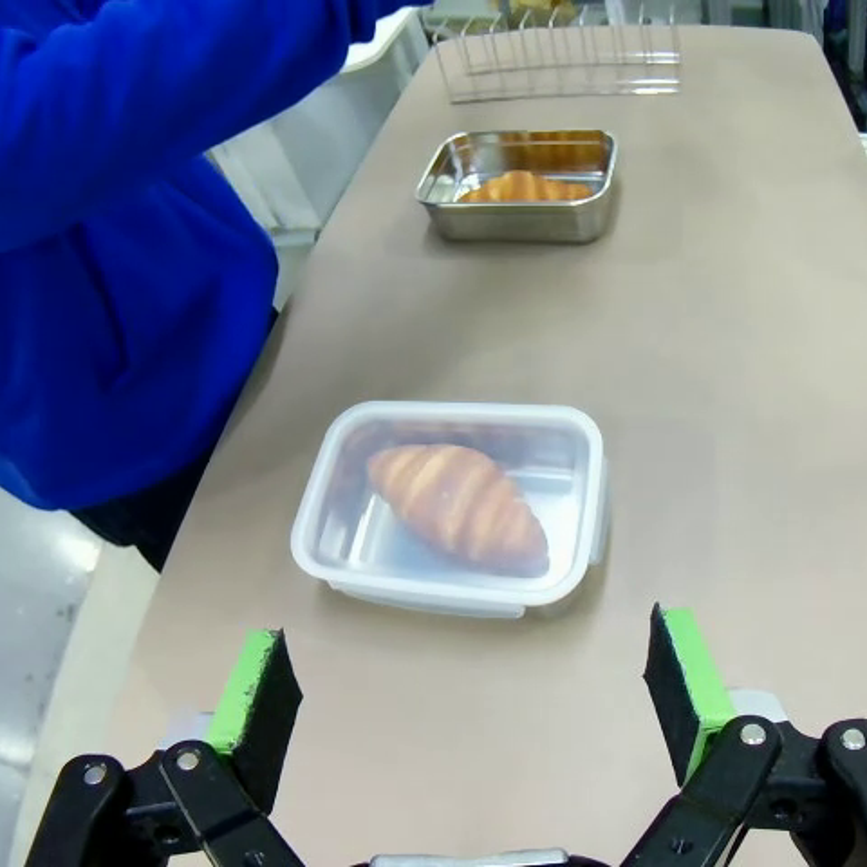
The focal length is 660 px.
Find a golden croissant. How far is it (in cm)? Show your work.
Location: (448, 492)
Opposite edges: (428, 542), (501, 470)
Apparent size = sqrt((501 - 428)^2 + (542 - 470)^2) = 103 px
True size: about 6.8 cm
Depth = focal length * true size / apparent size = 660 * 6.8 / 103 = 43.6 cm
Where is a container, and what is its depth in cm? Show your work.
Location: (349, 540)
Opposite edges: (301, 503), (605, 514)
Apparent size = sqrt((605 - 301)^2 + (514 - 503)^2) = 304 px
True size: about 19.4 cm
Depth = focal length * true size / apparent size = 660 * 19.4 / 304 = 42.1 cm
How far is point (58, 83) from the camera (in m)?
0.253
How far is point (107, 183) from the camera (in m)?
0.310
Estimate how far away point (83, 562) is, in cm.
167.2
